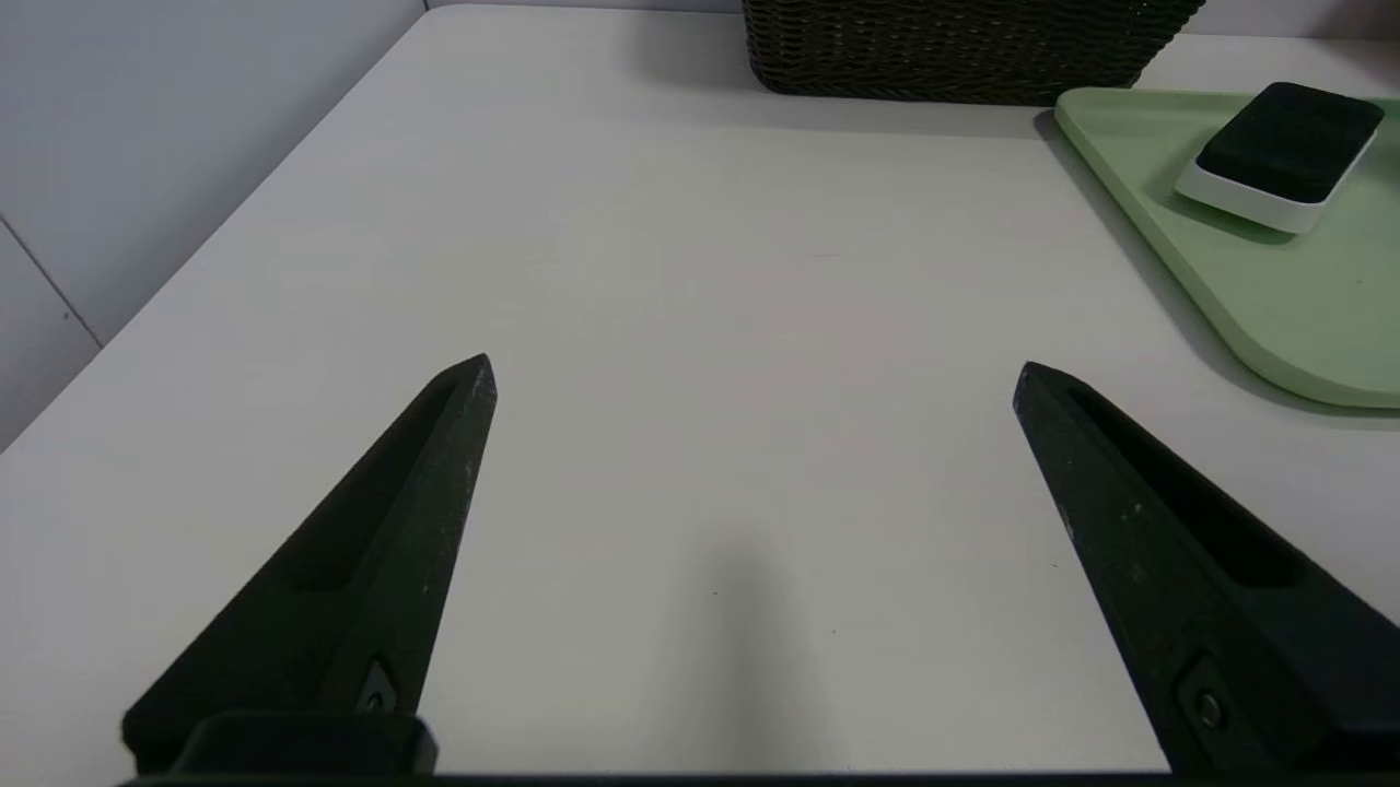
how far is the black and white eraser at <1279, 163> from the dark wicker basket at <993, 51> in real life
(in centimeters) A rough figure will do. 16 cm
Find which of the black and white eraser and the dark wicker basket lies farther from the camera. The dark wicker basket
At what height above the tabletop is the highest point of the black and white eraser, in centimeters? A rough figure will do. 3 cm
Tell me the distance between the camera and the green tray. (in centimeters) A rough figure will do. 29 cm
